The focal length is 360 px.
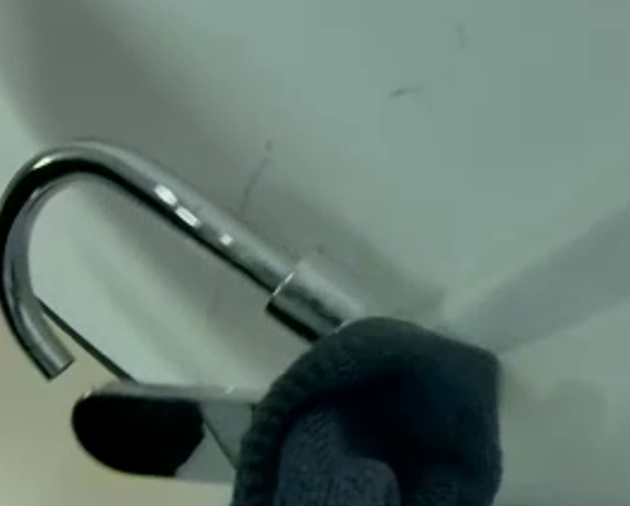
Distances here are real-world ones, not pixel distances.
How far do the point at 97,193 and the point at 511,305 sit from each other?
39.0 cm

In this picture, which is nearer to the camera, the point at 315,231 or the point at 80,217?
the point at 315,231

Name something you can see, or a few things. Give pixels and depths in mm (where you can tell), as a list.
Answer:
- chrome faucet (159, 193): 163 mm
- cloth (374, 480)

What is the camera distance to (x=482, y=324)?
6.74 inches

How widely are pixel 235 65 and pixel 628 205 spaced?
0.19 meters

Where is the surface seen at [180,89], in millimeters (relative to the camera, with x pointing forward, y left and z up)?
(220, 81, 101)

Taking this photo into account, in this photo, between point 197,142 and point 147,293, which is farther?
point 147,293

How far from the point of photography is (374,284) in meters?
0.22

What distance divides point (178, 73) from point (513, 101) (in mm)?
182

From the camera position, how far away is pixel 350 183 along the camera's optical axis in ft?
0.63

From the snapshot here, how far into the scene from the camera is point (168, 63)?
0.21 metres

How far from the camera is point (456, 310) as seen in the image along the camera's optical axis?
7.39 inches

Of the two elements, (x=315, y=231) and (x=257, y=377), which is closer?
(x=315, y=231)

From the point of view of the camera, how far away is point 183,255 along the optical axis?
0.34 m

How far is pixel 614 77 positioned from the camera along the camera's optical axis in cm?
10.1

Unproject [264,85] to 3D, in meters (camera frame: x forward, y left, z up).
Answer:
(0.188, 0.026, 0.086)

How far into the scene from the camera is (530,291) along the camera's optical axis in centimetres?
15.3

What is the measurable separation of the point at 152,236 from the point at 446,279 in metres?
0.28
